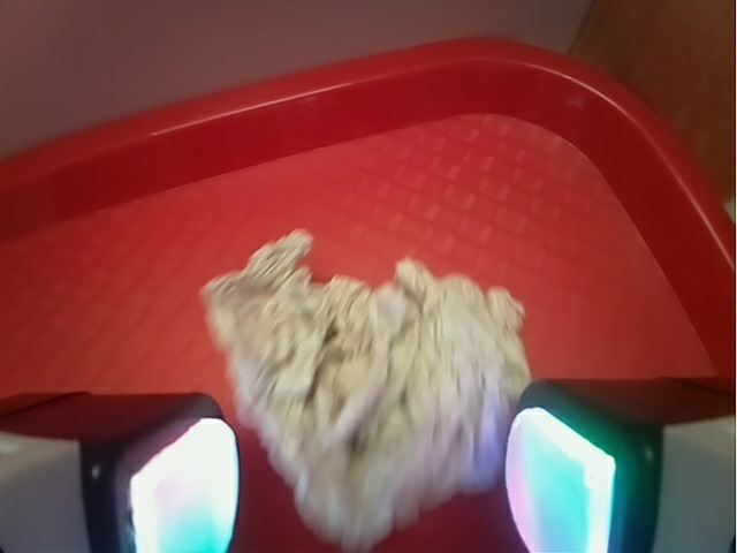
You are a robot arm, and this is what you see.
The camera depth at pixel x=403, y=133 is 12 centimeters.
In this image, the depth of pixel x=454, y=189 is roughly 12 centimeters.
As the crow flies, pixel x=403, y=133 to pixel x=454, y=189 is 3 centimeters.
